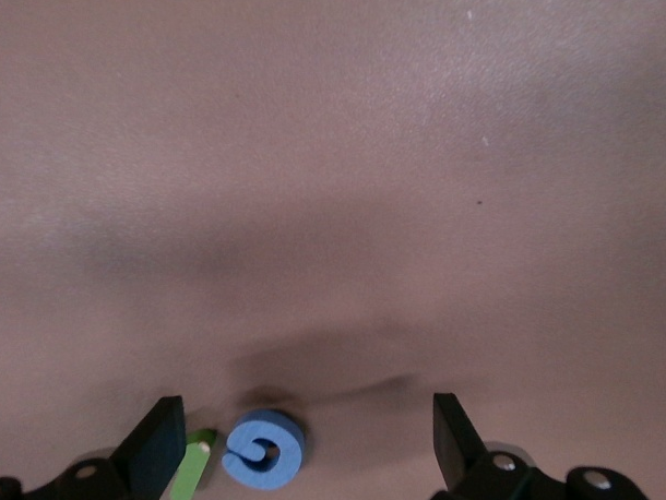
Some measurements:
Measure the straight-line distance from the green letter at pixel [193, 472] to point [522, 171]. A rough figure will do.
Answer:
around 17 cm
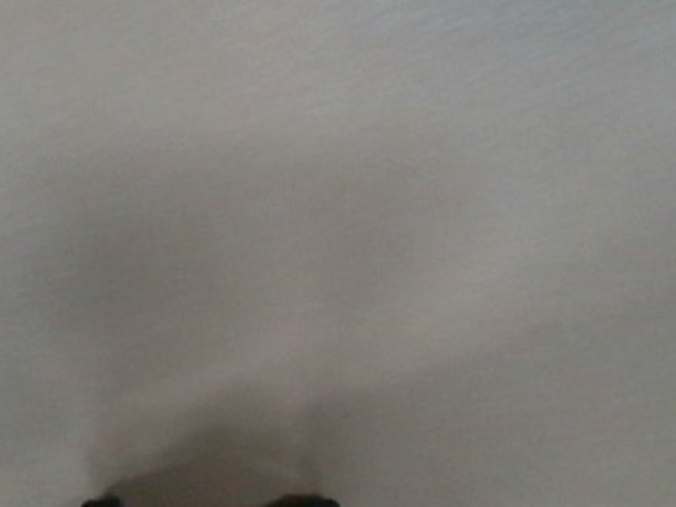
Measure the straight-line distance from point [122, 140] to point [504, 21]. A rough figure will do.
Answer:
around 7 cm
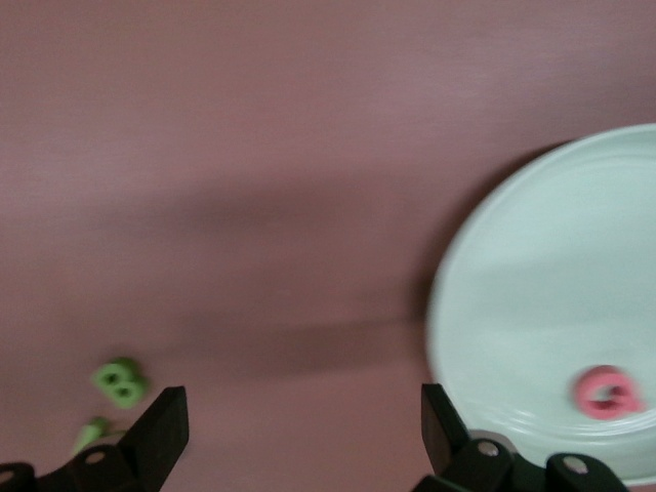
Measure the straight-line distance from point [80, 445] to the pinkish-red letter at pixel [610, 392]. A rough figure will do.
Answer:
around 34 cm
